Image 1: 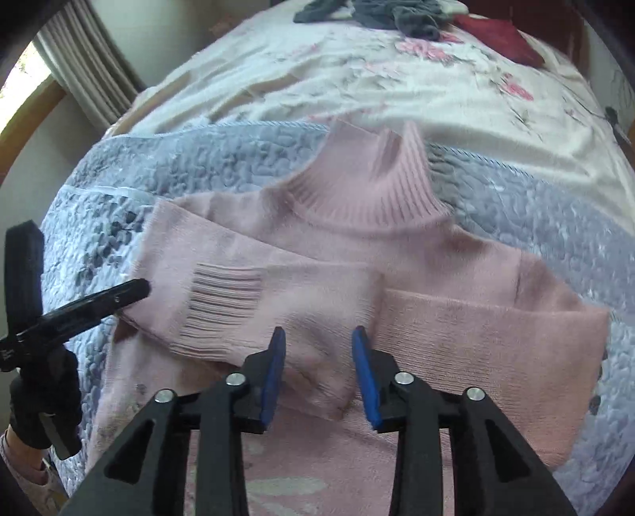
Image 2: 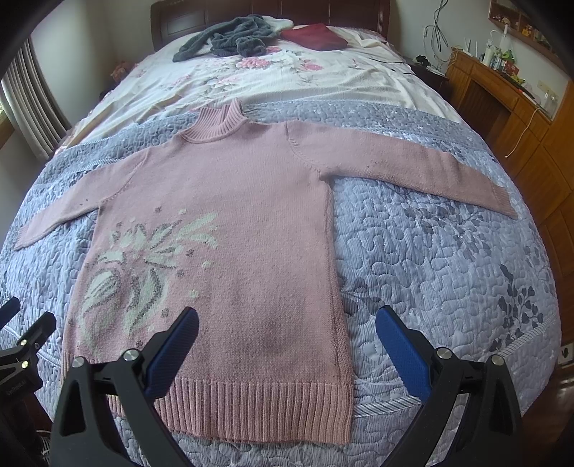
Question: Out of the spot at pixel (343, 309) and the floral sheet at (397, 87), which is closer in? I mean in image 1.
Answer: the spot at pixel (343, 309)

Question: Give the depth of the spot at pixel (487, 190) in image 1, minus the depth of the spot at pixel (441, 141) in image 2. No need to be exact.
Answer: -182 mm

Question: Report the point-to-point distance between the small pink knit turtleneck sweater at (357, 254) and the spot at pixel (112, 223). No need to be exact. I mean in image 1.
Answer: approx. 360 mm

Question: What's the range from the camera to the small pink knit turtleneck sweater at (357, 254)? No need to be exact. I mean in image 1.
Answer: approx. 217 mm

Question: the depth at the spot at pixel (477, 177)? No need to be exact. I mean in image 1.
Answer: approx. 227 mm

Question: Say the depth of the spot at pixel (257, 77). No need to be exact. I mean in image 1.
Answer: approx. 376 mm

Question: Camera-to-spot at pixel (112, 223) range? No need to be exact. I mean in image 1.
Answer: approx. 270 mm

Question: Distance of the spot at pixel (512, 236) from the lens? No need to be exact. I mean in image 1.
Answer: approx. 189 mm

